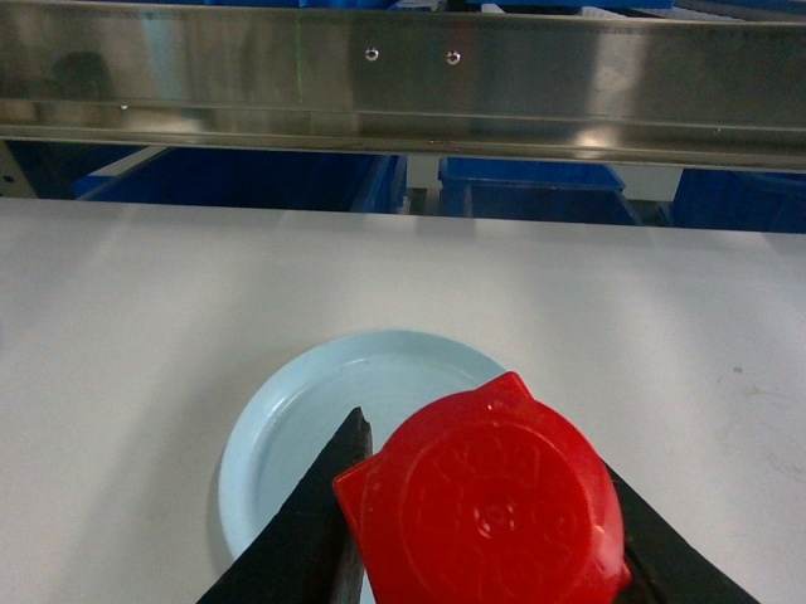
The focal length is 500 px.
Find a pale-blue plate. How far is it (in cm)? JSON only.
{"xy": [304, 429], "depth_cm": 29.8}
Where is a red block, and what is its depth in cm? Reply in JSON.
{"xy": [485, 505], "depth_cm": 6.2}
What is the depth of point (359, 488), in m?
0.065
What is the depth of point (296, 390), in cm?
31.2
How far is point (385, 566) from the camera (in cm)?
6.2
